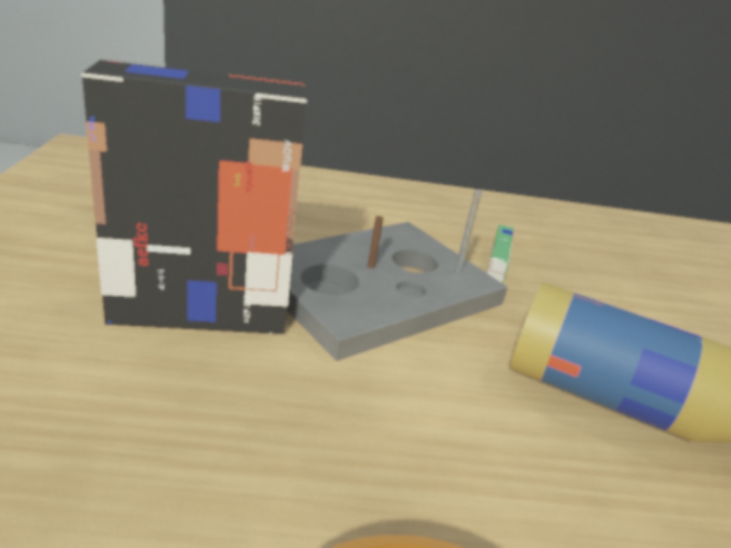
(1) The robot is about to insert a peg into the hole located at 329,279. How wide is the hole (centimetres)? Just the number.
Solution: 3.2
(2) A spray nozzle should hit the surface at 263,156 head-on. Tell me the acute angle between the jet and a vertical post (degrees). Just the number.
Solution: 90
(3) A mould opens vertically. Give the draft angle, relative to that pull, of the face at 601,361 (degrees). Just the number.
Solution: 22
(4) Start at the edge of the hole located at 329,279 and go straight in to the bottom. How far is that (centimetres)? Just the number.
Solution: 1.1
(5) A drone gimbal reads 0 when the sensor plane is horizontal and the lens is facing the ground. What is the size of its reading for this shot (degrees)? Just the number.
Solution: 60
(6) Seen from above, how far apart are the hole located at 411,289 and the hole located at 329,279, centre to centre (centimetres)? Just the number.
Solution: 4.4
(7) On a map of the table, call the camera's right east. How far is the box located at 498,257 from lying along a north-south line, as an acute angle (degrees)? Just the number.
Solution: 11
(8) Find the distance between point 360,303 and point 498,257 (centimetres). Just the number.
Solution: 10.2
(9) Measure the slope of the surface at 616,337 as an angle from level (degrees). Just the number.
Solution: 36
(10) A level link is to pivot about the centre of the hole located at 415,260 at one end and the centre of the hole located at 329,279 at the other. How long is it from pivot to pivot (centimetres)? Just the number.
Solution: 5.9
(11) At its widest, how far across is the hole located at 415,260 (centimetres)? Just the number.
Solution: 2.8
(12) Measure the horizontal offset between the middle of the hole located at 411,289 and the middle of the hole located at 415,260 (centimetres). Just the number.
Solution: 3.3
